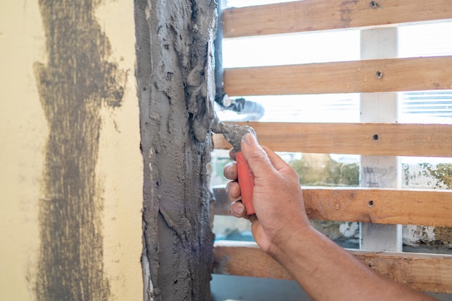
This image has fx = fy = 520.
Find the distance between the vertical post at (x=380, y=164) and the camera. 40.3 inches.
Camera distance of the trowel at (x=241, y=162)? 34.6 inches.
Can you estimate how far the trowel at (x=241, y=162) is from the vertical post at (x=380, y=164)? 12.3 inches.
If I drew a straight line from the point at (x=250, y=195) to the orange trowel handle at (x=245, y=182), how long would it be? 0.9 inches.
